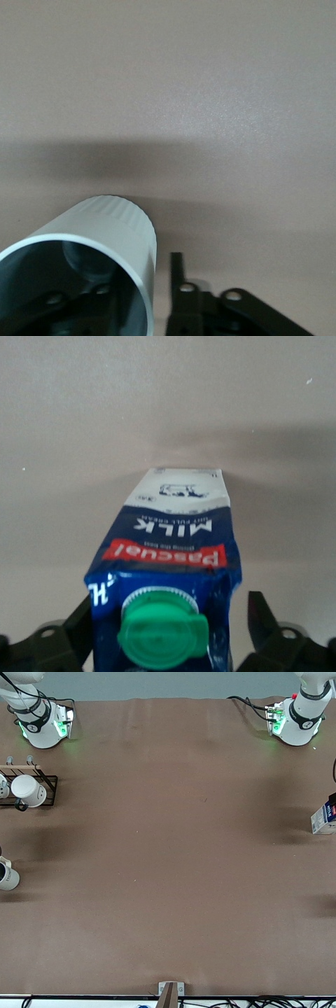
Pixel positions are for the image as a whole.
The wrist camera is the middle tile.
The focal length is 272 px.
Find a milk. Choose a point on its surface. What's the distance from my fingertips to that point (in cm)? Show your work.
Where the fingertips would meet: pixel (176, 609), depth: about 16.4 cm
Milk: pixel (171, 546), depth: about 13.3 cm
Forward = object depth - fingertip depth = 13.3 - 16.4 = -3.1 cm
Right of the fingertips: about -0.1 cm
Down from the fingertips: about -4.3 cm
Distance = sqrt(forward^2 + right^2 + down^2) = sqrt((-3.1)^2 + (-0.1)^2 + (-4.3)^2) = 5.3 cm
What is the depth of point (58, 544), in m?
0.32
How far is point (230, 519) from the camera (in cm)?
16.8
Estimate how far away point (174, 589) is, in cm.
11.0
